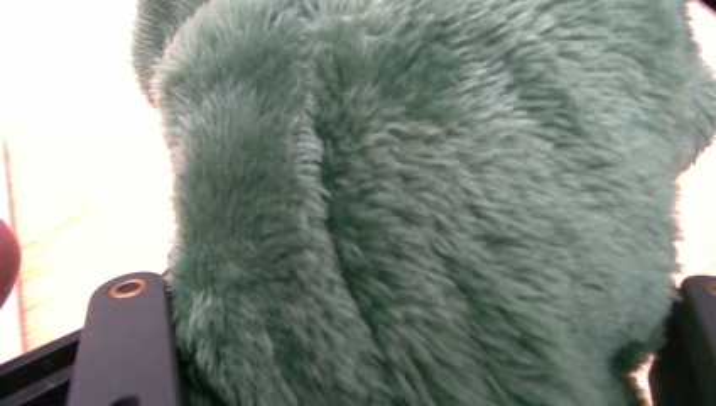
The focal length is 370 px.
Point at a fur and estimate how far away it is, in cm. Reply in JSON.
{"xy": [423, 212], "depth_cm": 5.5}
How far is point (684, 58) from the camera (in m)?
0.060
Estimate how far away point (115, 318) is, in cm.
6.6
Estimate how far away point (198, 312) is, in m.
0.063
